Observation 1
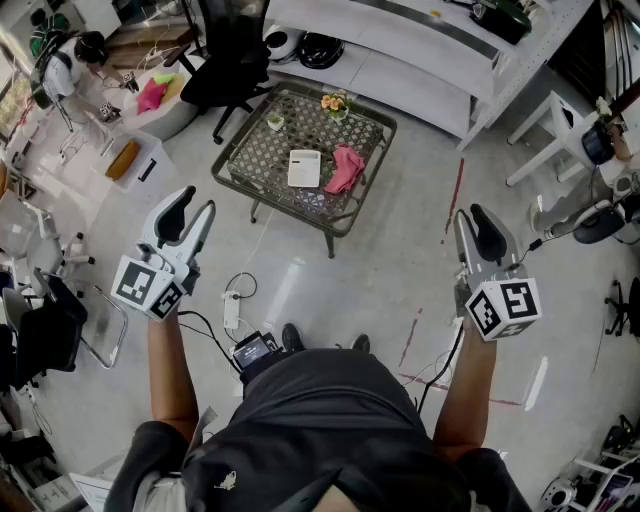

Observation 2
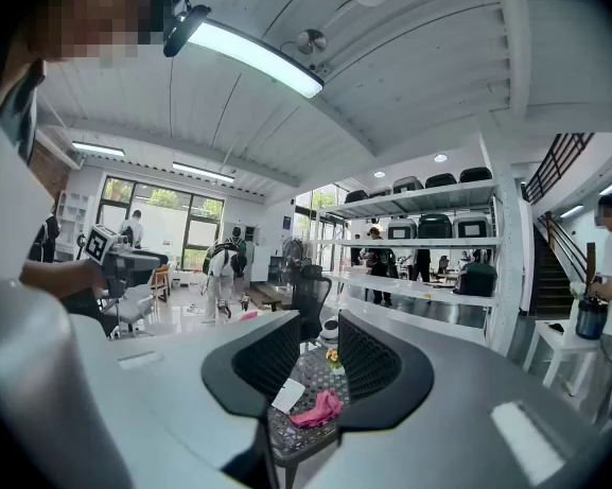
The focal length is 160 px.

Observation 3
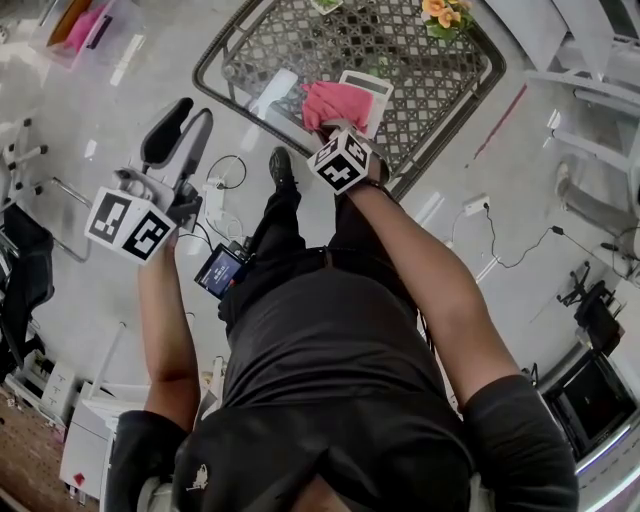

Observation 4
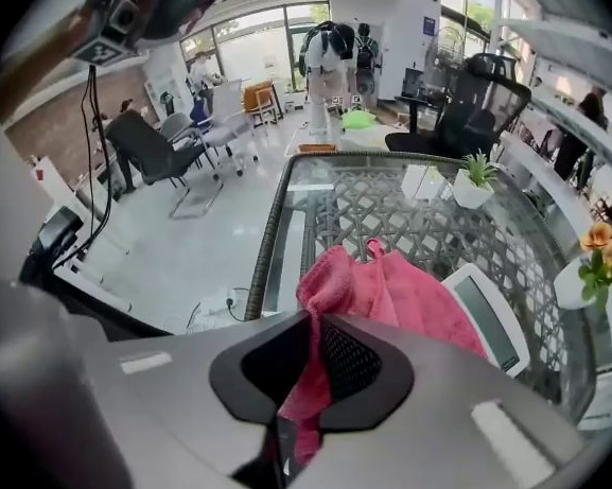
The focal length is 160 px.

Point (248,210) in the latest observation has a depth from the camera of 4 feet.
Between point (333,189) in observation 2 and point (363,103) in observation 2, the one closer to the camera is point (363,103) in observation 2.
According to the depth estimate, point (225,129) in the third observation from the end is 6 feet from the camera.
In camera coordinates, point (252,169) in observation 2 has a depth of 9 feet.
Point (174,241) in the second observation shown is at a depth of 13 feet.
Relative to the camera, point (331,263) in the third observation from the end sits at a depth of 24 feet.
